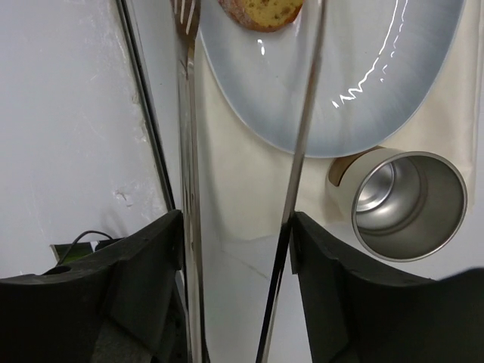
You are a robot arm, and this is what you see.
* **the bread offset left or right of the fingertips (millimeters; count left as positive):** -14
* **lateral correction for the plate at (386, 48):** right
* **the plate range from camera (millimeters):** 232
